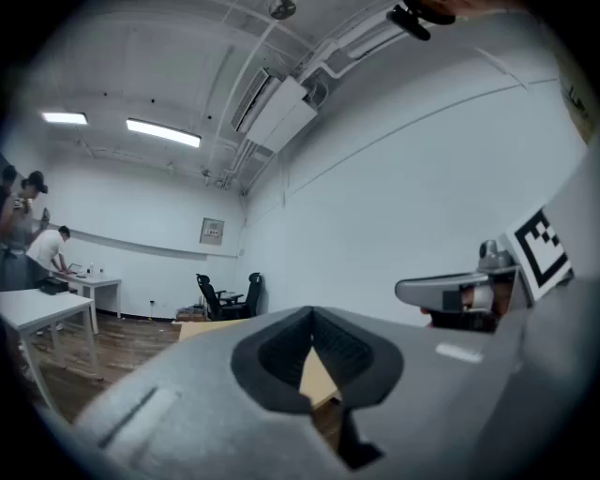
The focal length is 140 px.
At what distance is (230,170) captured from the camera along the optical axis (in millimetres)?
2375

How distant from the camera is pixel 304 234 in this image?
142.4 centimetres

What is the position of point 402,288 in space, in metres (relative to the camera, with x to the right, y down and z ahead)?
(0.109, 0.057, 0.137)

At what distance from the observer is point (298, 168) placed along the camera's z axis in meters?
1.725

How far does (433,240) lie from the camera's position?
602mm

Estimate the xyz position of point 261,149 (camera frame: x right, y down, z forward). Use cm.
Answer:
(-77.3, -152.4, 213.9)

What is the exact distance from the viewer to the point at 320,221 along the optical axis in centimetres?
127.9

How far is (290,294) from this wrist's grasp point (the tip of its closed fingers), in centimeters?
145.1

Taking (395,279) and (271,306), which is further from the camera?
(271,306)

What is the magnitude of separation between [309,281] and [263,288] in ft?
3.213

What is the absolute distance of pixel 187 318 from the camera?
6.059 feet

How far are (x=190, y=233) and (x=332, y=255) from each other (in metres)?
2.763

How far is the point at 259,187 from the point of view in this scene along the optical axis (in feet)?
8.977

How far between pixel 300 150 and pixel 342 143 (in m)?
0.777

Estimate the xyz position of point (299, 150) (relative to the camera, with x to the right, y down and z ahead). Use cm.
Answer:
(-9.3, -123.0, 179.7)

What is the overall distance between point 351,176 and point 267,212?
147.8 cm

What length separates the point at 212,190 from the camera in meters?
2.693

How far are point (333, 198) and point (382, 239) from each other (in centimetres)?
56.7

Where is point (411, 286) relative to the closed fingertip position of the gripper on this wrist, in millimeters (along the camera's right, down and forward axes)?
(107, 0, 20)

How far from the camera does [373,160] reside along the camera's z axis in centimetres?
94.1

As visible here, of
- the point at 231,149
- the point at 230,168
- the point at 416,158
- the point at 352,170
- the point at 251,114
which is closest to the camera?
the point at 416,158

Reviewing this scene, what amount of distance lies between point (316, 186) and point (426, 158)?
3.227ft

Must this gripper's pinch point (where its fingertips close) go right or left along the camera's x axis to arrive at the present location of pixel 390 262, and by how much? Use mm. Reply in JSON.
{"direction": "right", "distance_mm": 494}

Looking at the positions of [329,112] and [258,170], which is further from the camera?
[258,170]

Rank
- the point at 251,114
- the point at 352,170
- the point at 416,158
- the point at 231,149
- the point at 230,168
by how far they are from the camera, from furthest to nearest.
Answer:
the point at 230,168 > the point at 231,149 > the point at 251,114 > the point at 352,170 > the point at 416,158

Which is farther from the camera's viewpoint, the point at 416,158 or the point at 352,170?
the point at 352,170

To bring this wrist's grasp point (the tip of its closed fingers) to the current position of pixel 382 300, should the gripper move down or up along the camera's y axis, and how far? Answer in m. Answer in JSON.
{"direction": "down", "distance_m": 0.321}
